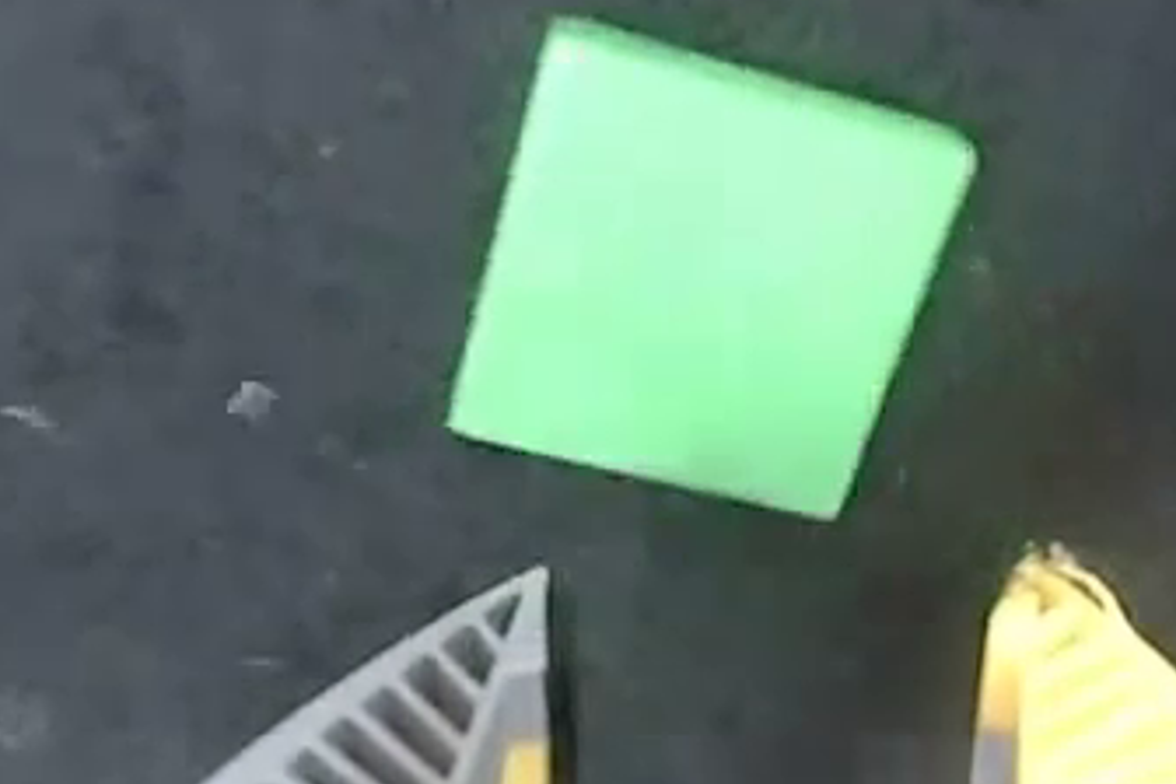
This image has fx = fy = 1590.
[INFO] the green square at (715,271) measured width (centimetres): 3.5
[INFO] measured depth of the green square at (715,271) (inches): 5.1
